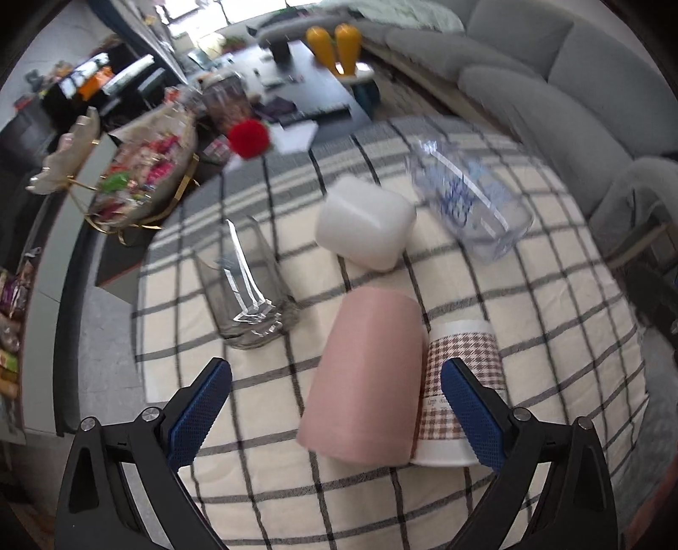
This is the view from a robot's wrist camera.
If the houndstooth paper cup at [480, 353] and the pink cup at [369, 372] were accidentally swapped, on which side of the pink cup at [369, 372] would the houndstooth paper cup at [480, 353] then be, left or right?
Left.
In a horizontally flipped copy of this photo, is the white cup at [365, 222] to the left or right of the houndstooth paper cup at [480, 353]?
Right.
If the camera had to dodge the snack basket at [140, 178], which way should it dodge, left or right?
Right.
